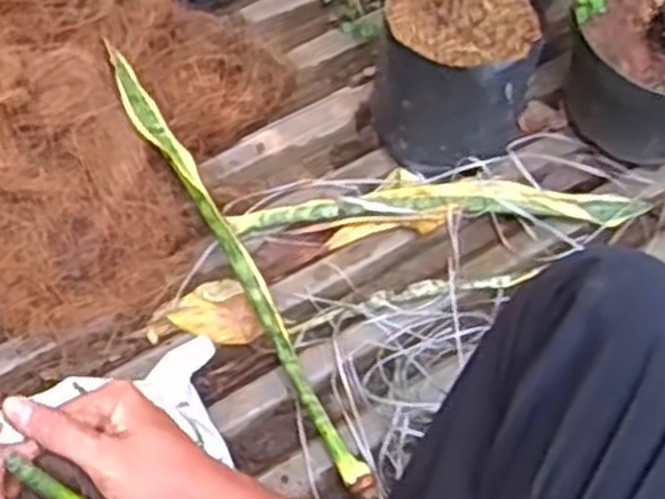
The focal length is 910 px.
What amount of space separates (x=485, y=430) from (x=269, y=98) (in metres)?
0.552

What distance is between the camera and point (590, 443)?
1.668 ft

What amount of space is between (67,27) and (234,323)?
351 millimetres

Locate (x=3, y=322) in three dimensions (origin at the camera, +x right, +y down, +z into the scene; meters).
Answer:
(-0.320, 0.070, 0.861)

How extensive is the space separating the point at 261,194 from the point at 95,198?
0.186m

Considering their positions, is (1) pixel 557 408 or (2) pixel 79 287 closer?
(1) pixel 557 408

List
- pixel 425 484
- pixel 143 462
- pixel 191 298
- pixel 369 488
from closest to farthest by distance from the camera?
pixel 143 462 < pixel 425 484 < pixel 369 488 < pixel 191 298

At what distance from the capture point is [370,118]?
104.5 cm

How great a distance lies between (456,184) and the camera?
975 mm

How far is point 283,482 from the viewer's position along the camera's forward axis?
2.699 feet

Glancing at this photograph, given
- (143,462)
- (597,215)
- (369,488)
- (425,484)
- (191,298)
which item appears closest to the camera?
(143,462)

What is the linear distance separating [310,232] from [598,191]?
312 mm

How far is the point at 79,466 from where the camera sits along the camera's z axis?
475mm

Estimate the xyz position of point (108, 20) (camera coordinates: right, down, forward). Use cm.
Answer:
(-23.0, -23.0, 95.5)

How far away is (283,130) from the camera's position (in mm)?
1018

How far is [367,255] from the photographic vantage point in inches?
38.21

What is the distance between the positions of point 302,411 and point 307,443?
0.031 metres

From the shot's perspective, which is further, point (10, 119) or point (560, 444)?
point (10, 119)

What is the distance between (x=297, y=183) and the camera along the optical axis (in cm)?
97.9

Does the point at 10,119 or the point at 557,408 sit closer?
the point at 557,408

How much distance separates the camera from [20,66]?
3.024ft

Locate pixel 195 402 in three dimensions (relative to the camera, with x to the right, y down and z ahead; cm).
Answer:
(-12.2, 13.5, 78.9)

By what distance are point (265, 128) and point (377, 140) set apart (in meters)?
0.124
